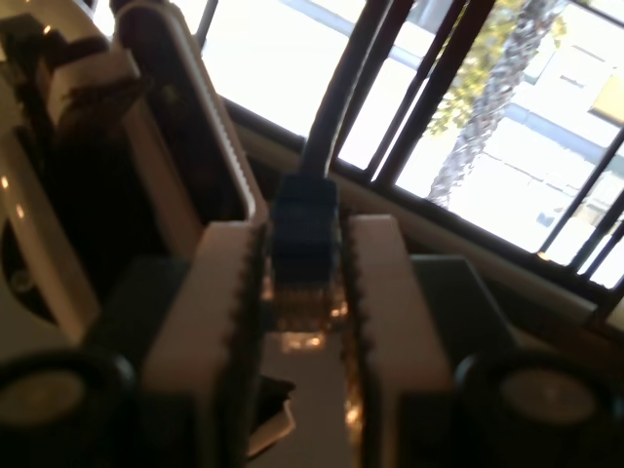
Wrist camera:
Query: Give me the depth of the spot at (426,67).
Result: 254 cm
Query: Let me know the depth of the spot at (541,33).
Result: 271 cm
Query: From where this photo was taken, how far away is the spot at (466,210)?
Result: 278 cm
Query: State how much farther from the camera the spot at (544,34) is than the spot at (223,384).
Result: 264 cm
